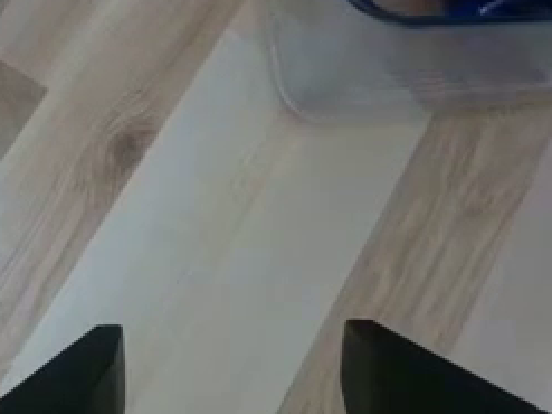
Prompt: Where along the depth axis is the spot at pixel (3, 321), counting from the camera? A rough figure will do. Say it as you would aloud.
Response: twenty-four centimetres

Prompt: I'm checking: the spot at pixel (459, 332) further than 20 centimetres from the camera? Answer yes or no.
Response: yes

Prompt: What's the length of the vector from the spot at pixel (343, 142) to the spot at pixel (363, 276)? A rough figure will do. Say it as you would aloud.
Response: five centimetres

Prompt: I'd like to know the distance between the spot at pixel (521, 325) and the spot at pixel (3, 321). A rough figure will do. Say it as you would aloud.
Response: nineteen centimetres

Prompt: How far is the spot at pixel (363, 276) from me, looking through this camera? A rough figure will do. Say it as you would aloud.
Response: twenty-seven centimetres

